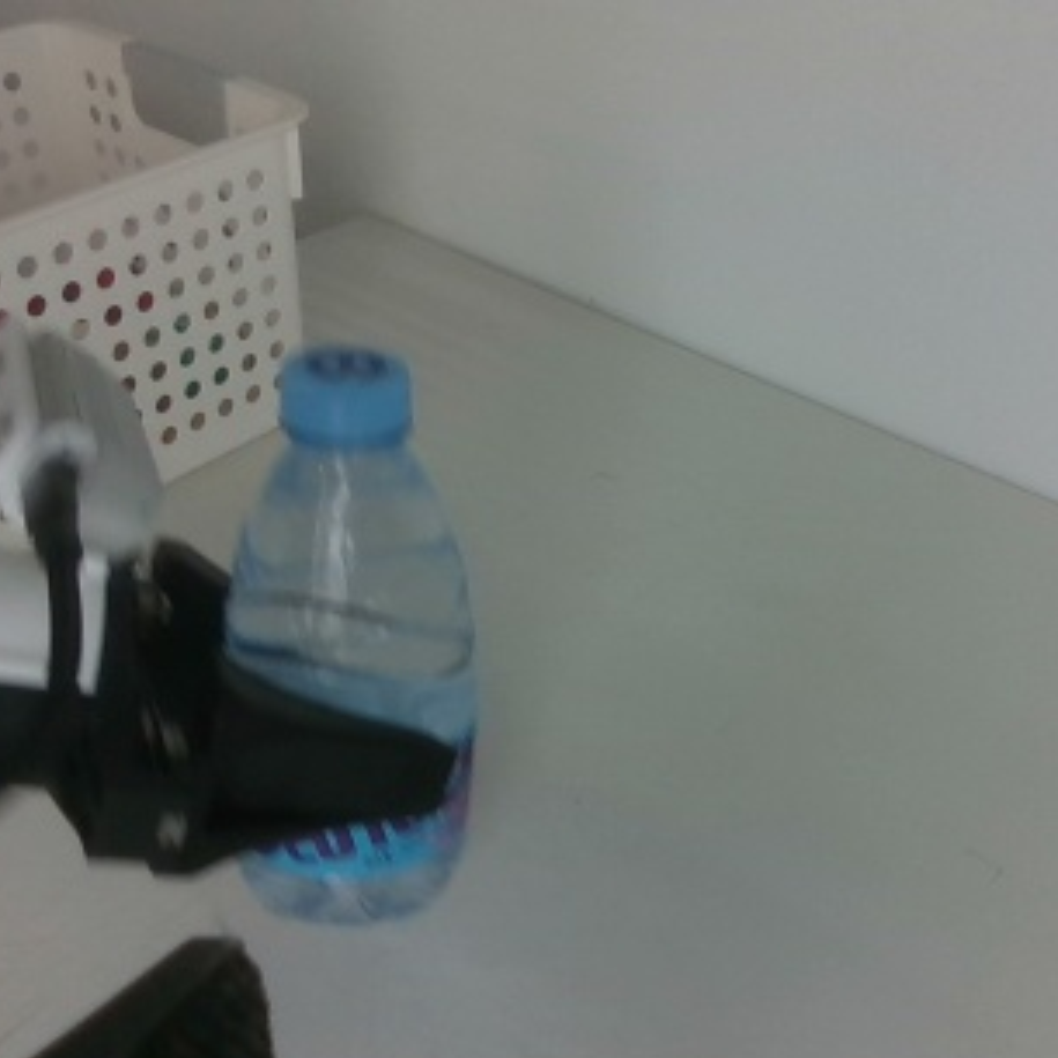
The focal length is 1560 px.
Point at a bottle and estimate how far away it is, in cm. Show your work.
Location: (359, 594)
Opposite edges: (226, 643), (472, 627)
Size in pixels = sqrt((472 - 226)**2 + (643 - 627)**2) = 247 px
Real size ~ 6.8 cm
Distance from the camera = focal length * real size / size in pixels = 1560 * 6.8 / 247 = 42.9 cm
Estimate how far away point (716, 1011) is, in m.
0.481
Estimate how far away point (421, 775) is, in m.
0.408
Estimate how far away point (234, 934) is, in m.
0.498
